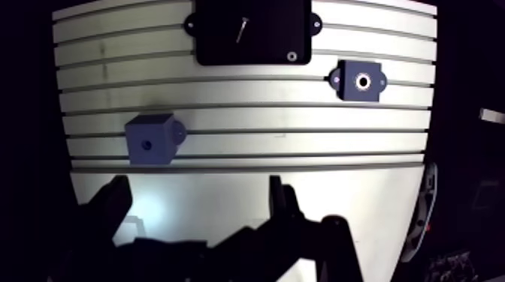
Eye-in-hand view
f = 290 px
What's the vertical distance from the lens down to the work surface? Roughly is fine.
Approximately 52 centimetres
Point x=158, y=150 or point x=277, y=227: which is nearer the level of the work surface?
Point x=158, y=150
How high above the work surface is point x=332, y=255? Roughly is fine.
Approximately 44 centimetres
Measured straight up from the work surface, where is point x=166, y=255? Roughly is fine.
Approximately 44 centimetres
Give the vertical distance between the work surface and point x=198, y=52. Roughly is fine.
Approximately 2 centimetres
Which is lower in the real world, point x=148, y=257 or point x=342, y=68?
Point x=342, y=68
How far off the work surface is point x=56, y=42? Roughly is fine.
Approximately 0 centimetres
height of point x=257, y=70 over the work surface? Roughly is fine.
Approximately 0 centimetres
